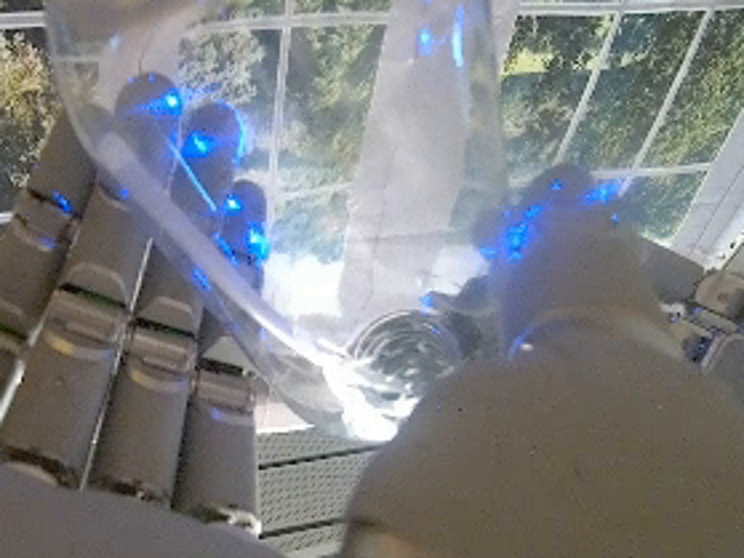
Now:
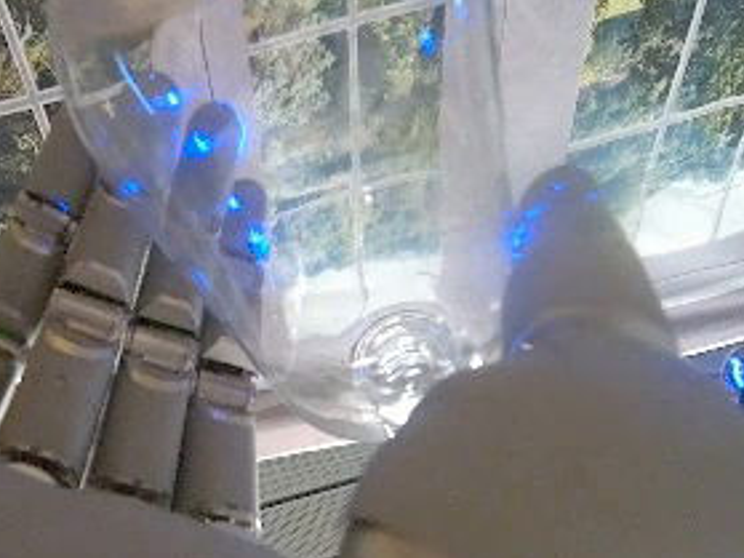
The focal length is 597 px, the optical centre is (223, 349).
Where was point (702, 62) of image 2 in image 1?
[587, 133]
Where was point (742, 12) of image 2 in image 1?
[625, 95]
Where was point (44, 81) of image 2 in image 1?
out of view
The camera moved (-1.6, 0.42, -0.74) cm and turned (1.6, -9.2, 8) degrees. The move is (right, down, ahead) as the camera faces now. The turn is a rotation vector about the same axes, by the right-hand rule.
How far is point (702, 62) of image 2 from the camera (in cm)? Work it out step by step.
Same point in image 1: (587, 133)
Lens distortion: small, but non-square pixels can throw off triangulation
Depth: about 69.3 cm
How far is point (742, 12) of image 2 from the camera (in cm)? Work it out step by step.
Same point in image 1: (625, 95)
Lens distortion: small, but non-square pixels can throw off triangulation
Depth: about 66.7 cm
